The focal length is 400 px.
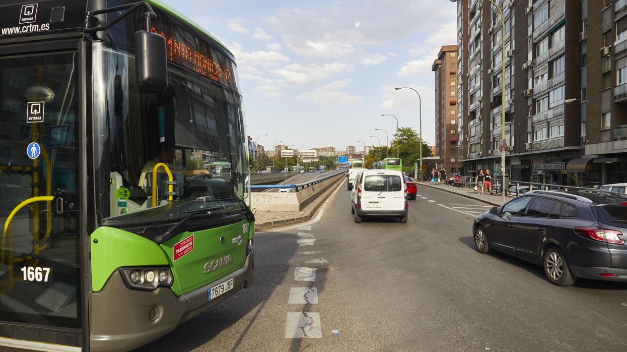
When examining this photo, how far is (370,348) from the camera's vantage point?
3902 mm

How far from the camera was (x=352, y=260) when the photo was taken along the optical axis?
799 centimetres

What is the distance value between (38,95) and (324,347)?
338 cm

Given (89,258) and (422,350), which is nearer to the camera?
(89,258)

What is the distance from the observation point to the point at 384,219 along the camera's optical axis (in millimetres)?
14633

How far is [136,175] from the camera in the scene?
334 centimetres

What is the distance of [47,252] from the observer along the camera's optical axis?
325cm

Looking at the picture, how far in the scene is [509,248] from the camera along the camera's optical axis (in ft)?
24.8

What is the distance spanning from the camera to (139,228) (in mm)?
3223

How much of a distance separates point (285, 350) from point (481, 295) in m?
3.17

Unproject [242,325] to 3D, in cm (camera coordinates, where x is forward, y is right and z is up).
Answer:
(454, -80, -169)

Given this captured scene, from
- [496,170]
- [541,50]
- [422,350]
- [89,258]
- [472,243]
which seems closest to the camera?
[89,258]

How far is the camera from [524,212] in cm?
739

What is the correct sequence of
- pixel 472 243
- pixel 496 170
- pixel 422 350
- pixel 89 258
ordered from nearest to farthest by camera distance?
pixel 89 258
pixel 422 350
pixel 472 243
pixel 496 170

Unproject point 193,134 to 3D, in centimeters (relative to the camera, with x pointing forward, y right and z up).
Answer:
(409, -122, 42)

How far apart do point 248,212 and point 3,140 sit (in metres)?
2.35

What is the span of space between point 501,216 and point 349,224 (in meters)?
6.00

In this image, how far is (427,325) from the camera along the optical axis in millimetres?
4512

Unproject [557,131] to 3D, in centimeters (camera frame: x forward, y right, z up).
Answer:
(3719, 2255, 412)

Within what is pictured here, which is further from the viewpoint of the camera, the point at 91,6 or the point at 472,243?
the point at 472,243

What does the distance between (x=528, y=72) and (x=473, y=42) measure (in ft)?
70.7

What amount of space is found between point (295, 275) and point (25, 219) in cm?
431
